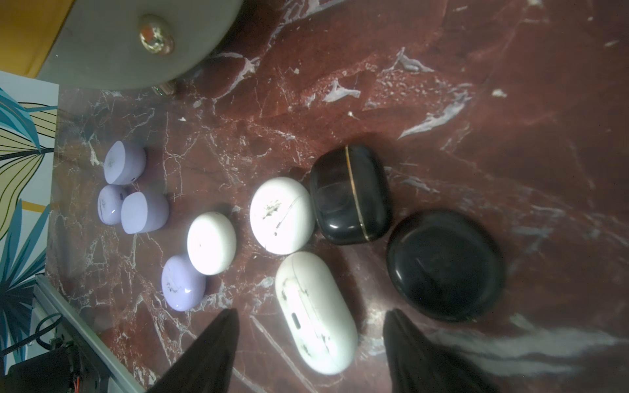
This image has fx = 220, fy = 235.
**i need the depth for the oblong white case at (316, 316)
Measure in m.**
0.128m.

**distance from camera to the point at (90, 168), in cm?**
36.4cm.

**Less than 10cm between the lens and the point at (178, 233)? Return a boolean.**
False

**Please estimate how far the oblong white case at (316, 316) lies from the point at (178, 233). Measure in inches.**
7.2in.

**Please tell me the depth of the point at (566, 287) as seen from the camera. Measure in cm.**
9.4cm.

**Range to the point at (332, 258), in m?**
0.149m.

